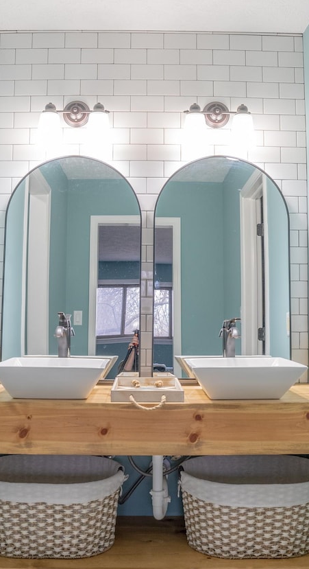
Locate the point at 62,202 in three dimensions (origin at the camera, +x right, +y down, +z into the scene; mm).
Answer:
(-443, -395, 2547)

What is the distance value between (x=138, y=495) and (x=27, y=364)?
32.8 inches

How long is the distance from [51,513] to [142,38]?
2.22 meters

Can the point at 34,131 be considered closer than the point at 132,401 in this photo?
No

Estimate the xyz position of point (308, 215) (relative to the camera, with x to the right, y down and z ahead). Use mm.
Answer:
(747, -333, 2574)

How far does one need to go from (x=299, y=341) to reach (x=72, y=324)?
1088 millimetres

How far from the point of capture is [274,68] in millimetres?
2658

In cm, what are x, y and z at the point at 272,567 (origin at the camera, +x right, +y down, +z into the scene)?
(44, 106, 193)

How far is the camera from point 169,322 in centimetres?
250

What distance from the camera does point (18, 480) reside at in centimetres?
234

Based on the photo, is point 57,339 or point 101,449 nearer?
point 101,449

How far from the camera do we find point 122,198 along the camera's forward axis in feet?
8.38

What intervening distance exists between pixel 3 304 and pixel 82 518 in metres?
1.06

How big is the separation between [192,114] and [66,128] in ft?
2.03

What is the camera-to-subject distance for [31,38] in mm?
2646

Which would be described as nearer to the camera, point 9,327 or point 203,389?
point 203,389

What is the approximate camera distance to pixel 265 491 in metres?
1.99

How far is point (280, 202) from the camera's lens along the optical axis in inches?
102

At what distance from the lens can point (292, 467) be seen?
7.80 feet

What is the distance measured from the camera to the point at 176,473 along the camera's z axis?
2.48 m

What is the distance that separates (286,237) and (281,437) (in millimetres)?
1038
